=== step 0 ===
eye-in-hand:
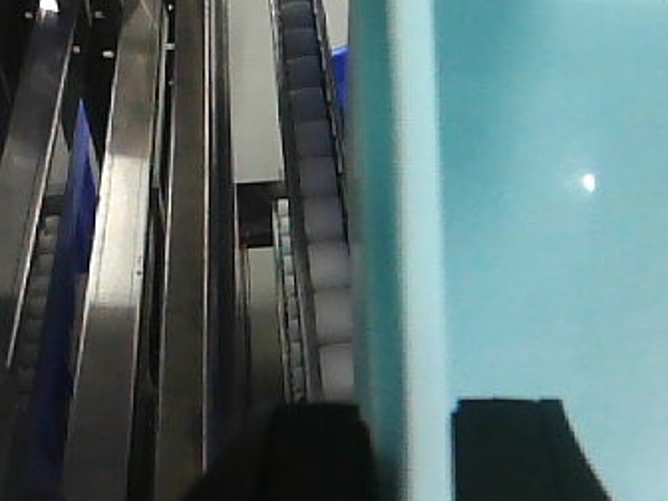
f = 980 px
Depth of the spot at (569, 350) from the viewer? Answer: 20.3 centimeters
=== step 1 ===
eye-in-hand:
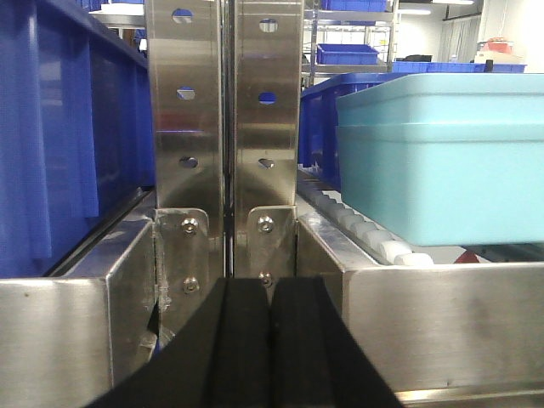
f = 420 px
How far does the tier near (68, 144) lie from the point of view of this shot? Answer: 29.4 centimeters
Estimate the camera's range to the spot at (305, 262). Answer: 29.6 centimeters
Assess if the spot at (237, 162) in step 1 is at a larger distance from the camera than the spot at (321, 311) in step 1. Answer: yes
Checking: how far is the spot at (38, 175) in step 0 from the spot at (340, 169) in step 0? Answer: 18.4 centimeters
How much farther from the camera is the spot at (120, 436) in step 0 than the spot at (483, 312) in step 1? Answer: 23.0 centimeters
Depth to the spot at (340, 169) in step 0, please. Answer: 60.9 centimeters
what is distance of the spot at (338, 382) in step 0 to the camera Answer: 50.0 centimeters
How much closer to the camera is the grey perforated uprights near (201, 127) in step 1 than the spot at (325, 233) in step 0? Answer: 27.5 centimeters
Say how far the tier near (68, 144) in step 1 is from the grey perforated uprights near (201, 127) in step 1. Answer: 9.3 centimeters
